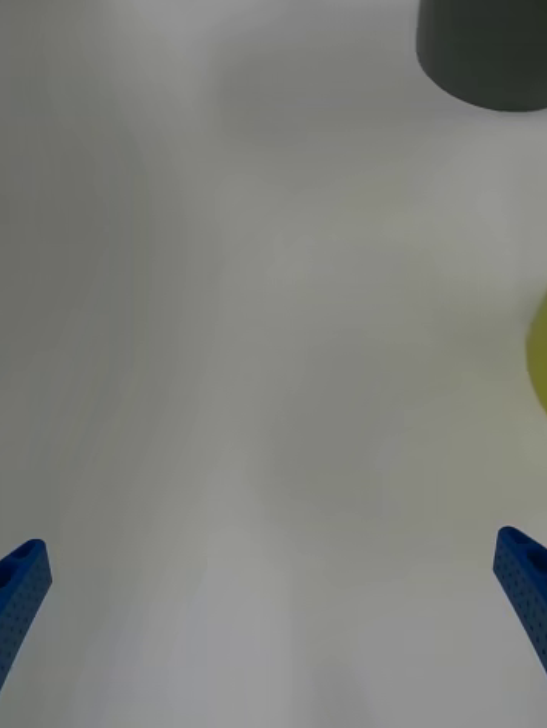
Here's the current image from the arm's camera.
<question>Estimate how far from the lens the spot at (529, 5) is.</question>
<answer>About 432mm.</answer>
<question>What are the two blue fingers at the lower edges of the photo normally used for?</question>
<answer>They are normally used for gripping and holding objects.</answer>
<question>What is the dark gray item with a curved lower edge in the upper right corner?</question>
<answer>It appears to be a dark, rounded object resembling a cup or cylinder, but it is only partly visible, so its exact identity is uncertain.</answer>
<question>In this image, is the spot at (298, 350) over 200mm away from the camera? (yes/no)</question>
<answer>Yes.</answer>
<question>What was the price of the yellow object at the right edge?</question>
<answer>The photo cannot show its price.</answer>
